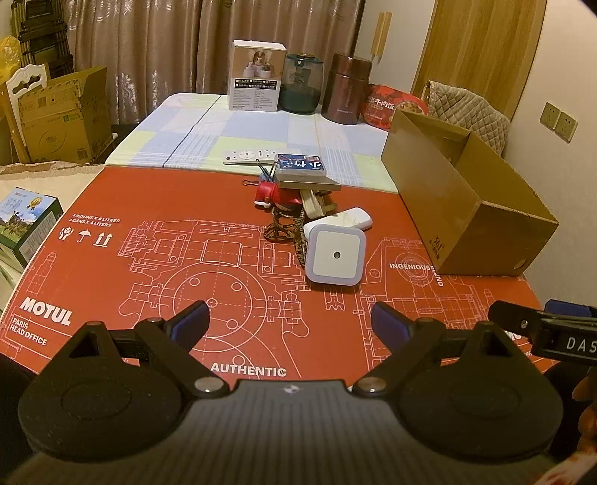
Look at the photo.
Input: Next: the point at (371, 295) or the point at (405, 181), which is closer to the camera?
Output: The point at (371, 295).
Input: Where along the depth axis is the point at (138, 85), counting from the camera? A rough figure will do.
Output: 1372 millimetres.
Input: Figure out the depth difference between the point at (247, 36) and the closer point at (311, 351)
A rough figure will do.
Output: 1016 millimetres.
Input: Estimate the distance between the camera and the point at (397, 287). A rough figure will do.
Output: 330 millimetres.
